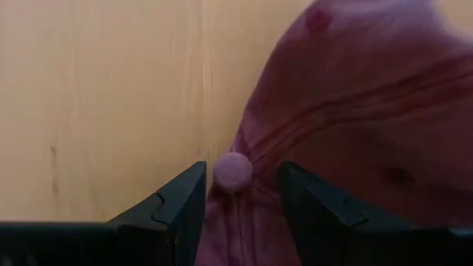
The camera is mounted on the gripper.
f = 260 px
<question>Distance of the crown cloth @ (226, 221) from the gripper fingertips (cm)? Round it. Answer in JSON.</question>
<answer>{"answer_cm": 2}</answer>
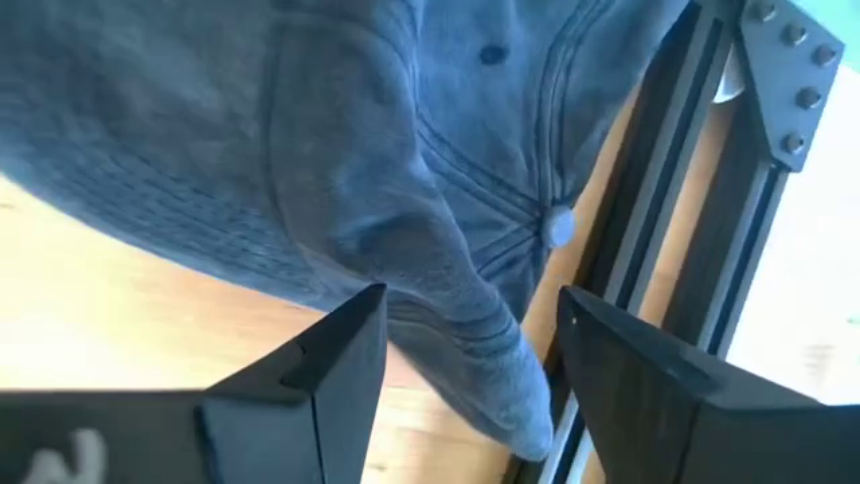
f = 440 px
<question>Distance of the cap @ (464, 315) from the gripper fingertips (cm)? Round it. Answer in JSON.</question>
<answer>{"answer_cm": 1}</answer>
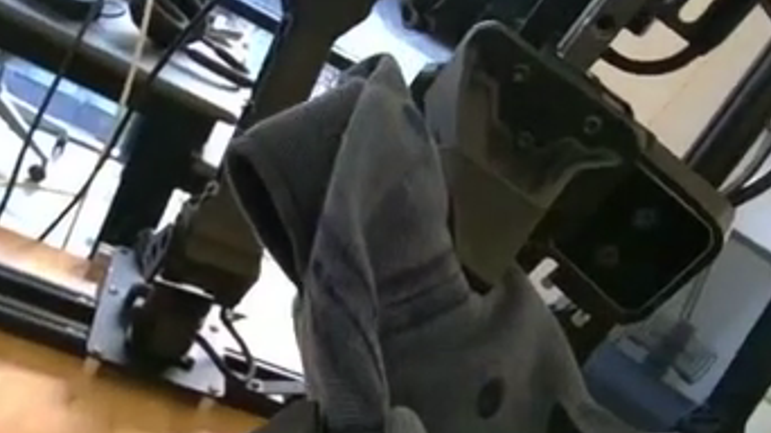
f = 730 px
<question>Distance of the cap @ (418, 359) from the gripper fingertips (cm)? Round it. Answer in JSON.</question>
<answer>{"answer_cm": 3}</answer>
